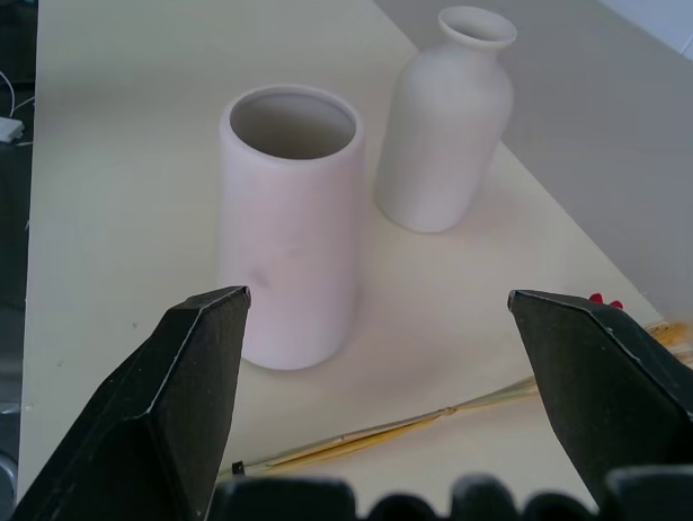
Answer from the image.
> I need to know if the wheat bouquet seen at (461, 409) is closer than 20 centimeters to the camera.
no
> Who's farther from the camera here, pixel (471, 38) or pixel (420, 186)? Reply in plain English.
Pixel (420, 186), by depth.
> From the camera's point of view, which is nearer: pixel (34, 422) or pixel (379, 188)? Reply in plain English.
Pixel (34, 422), by the look of it.
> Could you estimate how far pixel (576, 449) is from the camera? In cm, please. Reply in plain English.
It's roughly 7.9 centimeters from the lens.
